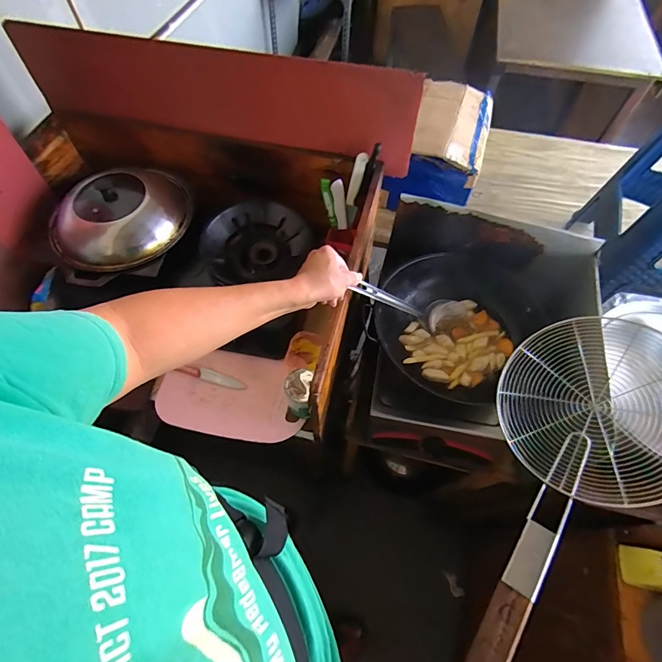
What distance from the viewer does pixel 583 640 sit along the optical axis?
27.15 inches

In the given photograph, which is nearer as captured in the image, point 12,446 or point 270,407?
point 12,446

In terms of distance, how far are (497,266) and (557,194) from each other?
2.100 ft

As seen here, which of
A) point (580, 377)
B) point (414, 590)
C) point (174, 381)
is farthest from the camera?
point (414, 590)

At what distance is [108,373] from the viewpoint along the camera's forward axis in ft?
1.20

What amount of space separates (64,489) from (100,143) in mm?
1119

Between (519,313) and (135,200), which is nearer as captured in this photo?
(519,313)

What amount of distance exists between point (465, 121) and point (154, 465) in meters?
1.13

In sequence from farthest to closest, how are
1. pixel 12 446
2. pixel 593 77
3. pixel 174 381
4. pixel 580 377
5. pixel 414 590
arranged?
1. pixel 593 77
2. pixel 414 590
3. pixel 174 381
4. pixel 580 377
5. pixel 12 446

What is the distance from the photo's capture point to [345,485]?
1.38 metres

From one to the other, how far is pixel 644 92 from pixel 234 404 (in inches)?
83.56

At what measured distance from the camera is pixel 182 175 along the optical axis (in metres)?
0.97

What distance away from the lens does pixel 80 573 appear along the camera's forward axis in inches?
7.55

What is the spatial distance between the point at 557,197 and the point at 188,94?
3.658 ft

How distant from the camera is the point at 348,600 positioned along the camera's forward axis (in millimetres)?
1272

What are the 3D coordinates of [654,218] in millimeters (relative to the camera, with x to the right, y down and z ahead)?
(640, -223, 740)

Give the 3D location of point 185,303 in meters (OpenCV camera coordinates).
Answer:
(-0.176, -0.033, 0.455)

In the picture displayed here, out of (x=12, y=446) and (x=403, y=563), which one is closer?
(x=12, y=446)

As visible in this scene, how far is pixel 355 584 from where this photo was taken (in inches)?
50.94

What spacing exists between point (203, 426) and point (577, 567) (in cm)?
79.9

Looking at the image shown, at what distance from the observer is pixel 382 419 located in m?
0.76

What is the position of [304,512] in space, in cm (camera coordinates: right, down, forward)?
(-9.6, 66.5, 137.2)

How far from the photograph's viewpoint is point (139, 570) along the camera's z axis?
21.8cm
